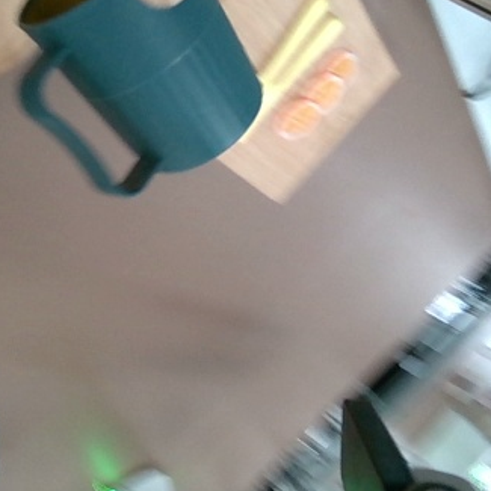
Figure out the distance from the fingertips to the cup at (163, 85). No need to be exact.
It measures 13 centimeters.
